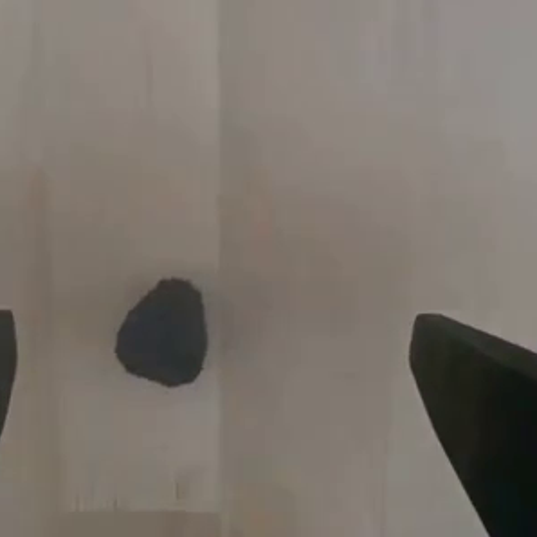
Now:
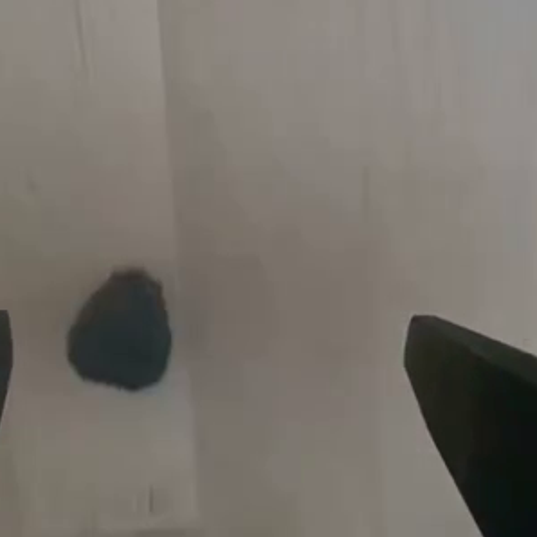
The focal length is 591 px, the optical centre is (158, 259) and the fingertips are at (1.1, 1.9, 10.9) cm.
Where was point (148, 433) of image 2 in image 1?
[180, 425]
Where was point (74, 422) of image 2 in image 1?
[117, 411]
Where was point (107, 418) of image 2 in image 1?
[145, 411]
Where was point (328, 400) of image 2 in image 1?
[346, 406]
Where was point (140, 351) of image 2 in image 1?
[179, 351]
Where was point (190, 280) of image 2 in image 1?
[228, 285]
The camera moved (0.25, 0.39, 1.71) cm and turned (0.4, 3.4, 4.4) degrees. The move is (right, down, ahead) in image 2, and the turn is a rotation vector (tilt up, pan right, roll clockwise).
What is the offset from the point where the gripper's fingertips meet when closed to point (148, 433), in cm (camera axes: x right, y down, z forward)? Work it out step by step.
In image 1: (180, 425)
Lens distortion: small, but the point shifts too little to triangulate reliably
Estimated depth ~ 14.7 cm
Right of the camera = (x - centre x) * depth / focal length = (148 - 158) * 14.7 / 591 = -0.2 cm
Down from the camera = (y - centre y) * depth / focal length = (433 - 259) * 14.7 / 591 = 4.3 cm
From the fingertips = (right, down, depth) - fingertips = (-0.2, 4.3, 14.7) - (1.1, 1.9, 10.9) = (-1.3, 2.4, 3.8) cm
Between the fingers? no
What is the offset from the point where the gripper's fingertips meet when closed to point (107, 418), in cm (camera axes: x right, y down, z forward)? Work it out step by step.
In image 1: (145, 411)
Lens distortion: small
With the camera's turn undone = (145, 411) rotated by (-0.4, -3.4, -4.4) degrees = (122, 418)
Shift in x = 122 - 107 = 15 px
Pixels from centre = 122 - 158 = -36 px
Depth = (focal length * move right - pixels from centre * move ahead) / shift = (591 * 0.25 - (-36) * 1.71) / 15 = (147.75 - (-61.56)) / 15 = 209.31 / 15 = 14.0 cm
Right of the camera = (x - centre x) * depth / focal length = (107 - 158) * 14.0 / 591 = -1.2 cm
Down from the camera = (y - centre y) * depth / focal length = (418 - 259) * 14.0 / 591 = 3.8 cm
From the fingertips = (right, down, depth) - fingertips = (-1.2, 3.8, 14.0) - (1.1, 1.9, 10.9) = (-2.3, 1.9, 3.1) cm
Between the fingers? no
